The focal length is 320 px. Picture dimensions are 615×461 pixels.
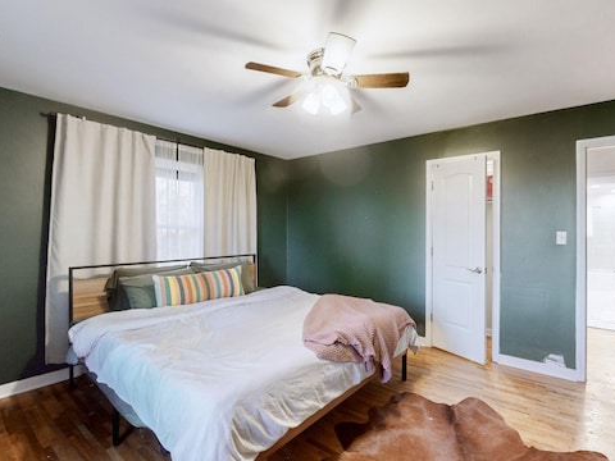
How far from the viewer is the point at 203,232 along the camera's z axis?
151 inches

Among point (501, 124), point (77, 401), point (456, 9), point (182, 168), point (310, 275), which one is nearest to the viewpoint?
point (456, 9)

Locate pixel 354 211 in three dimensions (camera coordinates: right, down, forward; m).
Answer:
(0.63, -0.25, 4.24)

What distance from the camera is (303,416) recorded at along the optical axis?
5.63ft

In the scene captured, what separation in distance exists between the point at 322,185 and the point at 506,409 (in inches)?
128

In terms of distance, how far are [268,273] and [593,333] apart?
433cm

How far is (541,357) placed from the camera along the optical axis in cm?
288

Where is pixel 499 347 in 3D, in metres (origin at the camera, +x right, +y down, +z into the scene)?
(1.93, 1.17, 3.13)

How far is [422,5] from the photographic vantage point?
5.10ft

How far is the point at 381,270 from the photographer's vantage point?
3.99 m

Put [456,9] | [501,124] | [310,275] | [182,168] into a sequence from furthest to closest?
[310,275] → [182,168] → [501,124] → [456,9]

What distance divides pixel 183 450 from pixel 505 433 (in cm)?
193

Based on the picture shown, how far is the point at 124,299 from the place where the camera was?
2803 millimetres

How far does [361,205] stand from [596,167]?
336cm

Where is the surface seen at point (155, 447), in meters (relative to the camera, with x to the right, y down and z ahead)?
(-0.91, 1.32, 2.01)

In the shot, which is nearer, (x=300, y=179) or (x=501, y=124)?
(x=501, y=124)

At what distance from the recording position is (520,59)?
200 cm

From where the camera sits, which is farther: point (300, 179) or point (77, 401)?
point (300, 179)

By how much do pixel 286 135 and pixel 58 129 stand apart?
209 centimetres

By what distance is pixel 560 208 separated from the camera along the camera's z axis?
2.81 meters

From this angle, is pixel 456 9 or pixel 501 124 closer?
pixel 456 9

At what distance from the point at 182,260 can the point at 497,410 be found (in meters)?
3.19

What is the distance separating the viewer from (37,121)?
2.84 meters
